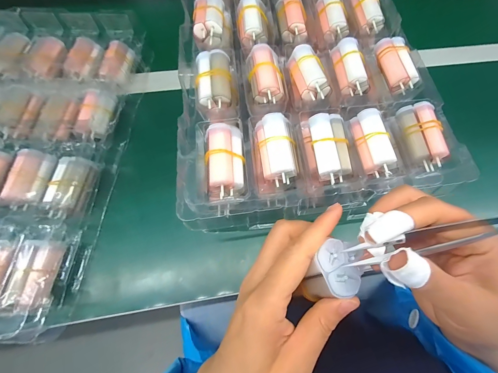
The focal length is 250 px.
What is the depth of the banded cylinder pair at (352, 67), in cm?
29.1
